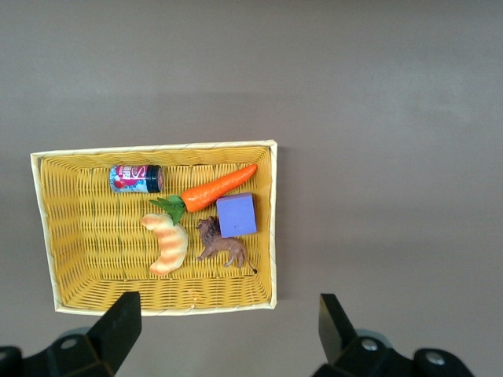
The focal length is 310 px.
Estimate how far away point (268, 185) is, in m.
0.506
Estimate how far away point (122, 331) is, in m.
0.128
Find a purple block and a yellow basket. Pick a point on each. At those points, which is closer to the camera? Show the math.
Purple block: pixel (236, 212), depth ≈ 50.2 cm
Yellow basket: pixel (102, 253), depth ≈ 57.1 cm
Depths: 50.2 < 57.1
Closer to the camera: purple block
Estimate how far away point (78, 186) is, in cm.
54.7
